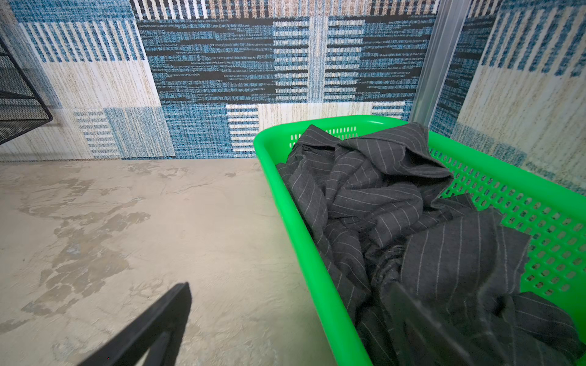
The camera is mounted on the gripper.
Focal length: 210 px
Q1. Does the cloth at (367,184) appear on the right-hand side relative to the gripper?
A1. Yes.

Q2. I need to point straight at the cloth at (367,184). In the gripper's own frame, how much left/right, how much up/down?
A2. Right: 9.8cm and down: 3.1cm.

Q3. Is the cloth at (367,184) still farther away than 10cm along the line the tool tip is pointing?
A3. Yes.

